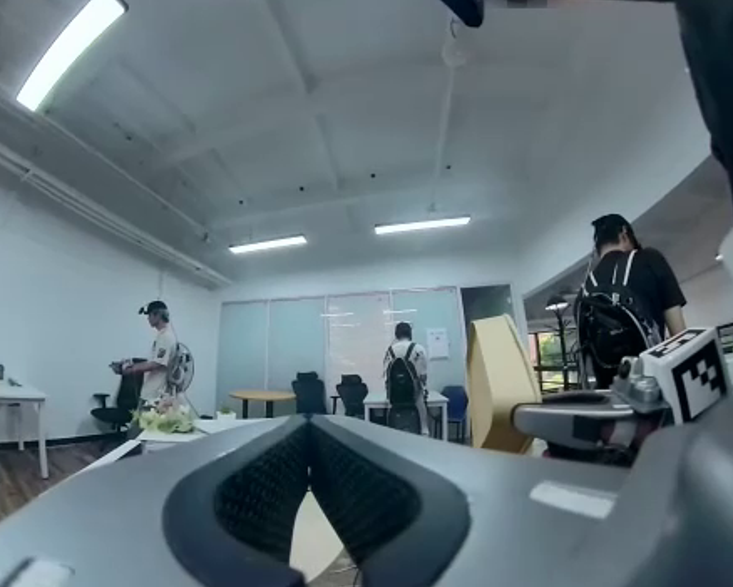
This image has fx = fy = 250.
Looking at this photo, would you say the surface at 159,214 is nearer to the camera than the surface at 526,400?
no
Please tell me the depth of the surface at 410,275 as seen from the camera. Give it in feet.
The camera is 16.4 feet from the surface at 410,275.
Camera-to-surface at 196,74 range in feet?
Its depth is about 6.0 feet.
Please report the distance between the lens and the surface at 260,151. Give it in feet.
Close to 10.3 feet.
What is the depth value of the surface at 307,357 in feet?
Approximately 15.3 feet.
Estimate the camera's range to the surface at 360,159. Give it in feet.
It's 11.7 feet away.
